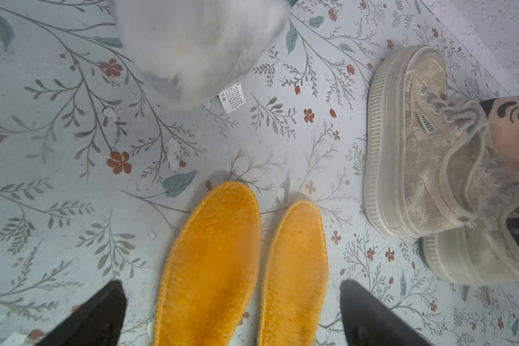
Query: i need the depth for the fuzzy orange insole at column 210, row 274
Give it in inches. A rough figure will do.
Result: Depth: 7 inches.
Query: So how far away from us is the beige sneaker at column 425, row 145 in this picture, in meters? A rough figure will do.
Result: Close to 0.25 meters.
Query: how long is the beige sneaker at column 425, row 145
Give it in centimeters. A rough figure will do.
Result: 23 centimeters.
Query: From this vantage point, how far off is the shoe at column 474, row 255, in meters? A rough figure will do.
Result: Depth: 0.28 meters.
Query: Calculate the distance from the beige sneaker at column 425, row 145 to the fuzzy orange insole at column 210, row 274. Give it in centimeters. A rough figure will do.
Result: approx 26 centimeters
